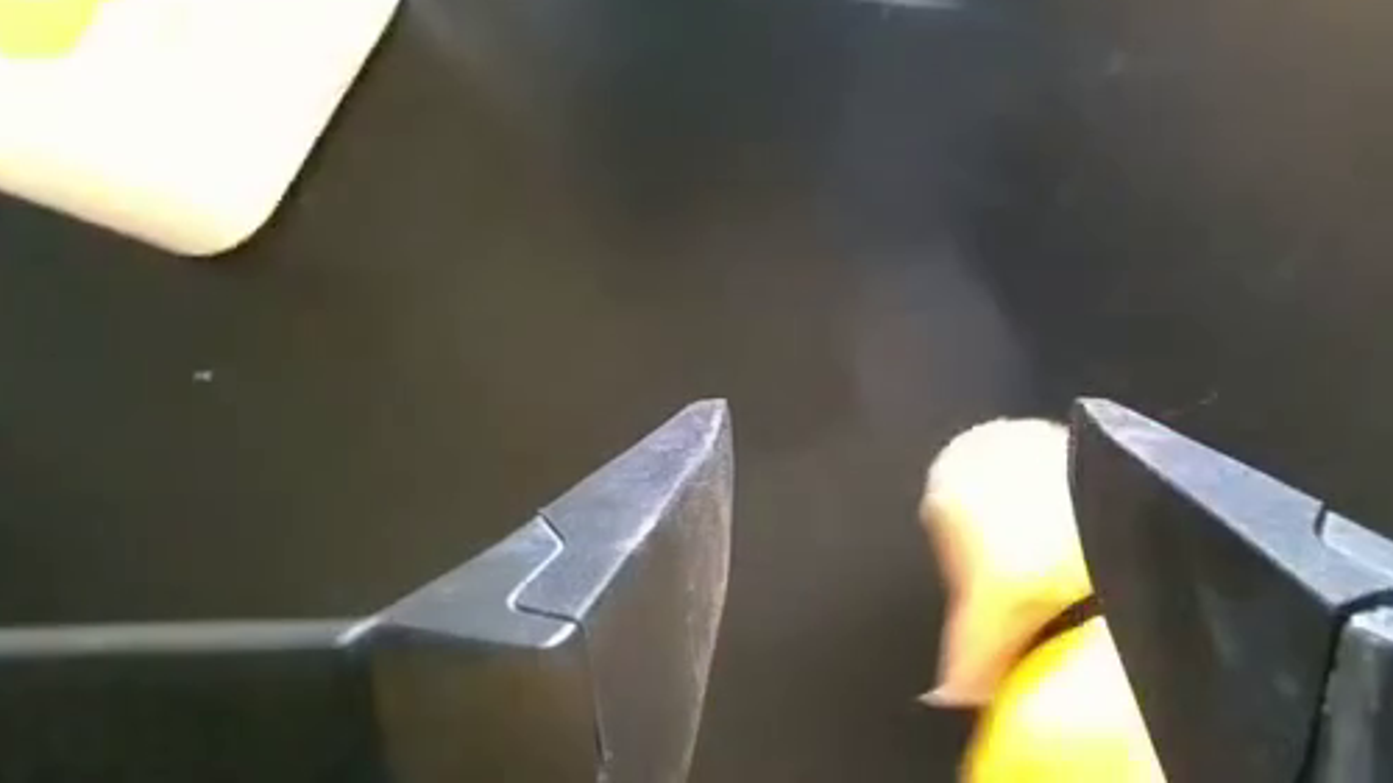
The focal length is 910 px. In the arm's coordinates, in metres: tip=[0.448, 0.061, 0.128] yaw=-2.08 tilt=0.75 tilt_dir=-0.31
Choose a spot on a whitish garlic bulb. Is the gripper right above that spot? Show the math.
Whitish garlic bulb: at (998, 511)
Going straight down, the gripper lands at: (963, 529)
Error right in the image ≈ 0.008 m
Error up in the image ≈ 0.004 m
Image right, in the arm's axes = (cos(yaw), sin(yaw)) = (cos(-2.08), sin(-2.08)) = (-0.487, -0.873)
Image up, in the arm's axes = (-sin(yaw), cos(yaw)) = (0.873, -0.487)
Move = error right × image right + error up × image up = 0.008 × (-0.487, -0.873) + 0.004 × (0.873, -0.487) = (0.000, -0.009) m
New position = tip + move = (0.448, 0.061) + (0.000, -0.009) = (0.448, 0.052) m
Distance to move = √(0.000² + (-0.009)²) = 0.009 m
Lined up (within 0.02 m)? 0.009 < 0.02, so yes
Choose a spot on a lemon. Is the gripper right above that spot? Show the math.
Lemon: at (1057, 714)
Going straight down, the gripper lands at: (963, 529)
Error right in the image ≈ 0.017 m
Error up in the image ≈ -0.036 m
Image right, in the arm's axes = (cos(yaw), sin(yaw)) = (cos(-2.08), sin(-2.08)) = (-0.487, -0.873)
Image up, in the arm's axes = (-sin(yaw), cos(yaw)) = (0.873, -0.487)
Move = error right × image right + error up × image up = 0.017 × (-0.487, -0.873) + (-0.036) × (0.873, -0.487) = (-0.040, 0.003) m
New position = tip + move = (0.448, 0.061) + (-0.040, 0.003) = (0.408, 0.064) m
Distance to move = √((-0.040)² + 0.003²) = 0.040 m
Lined up (within 0.02 m)? 0.040 ≥ 0.02, so no
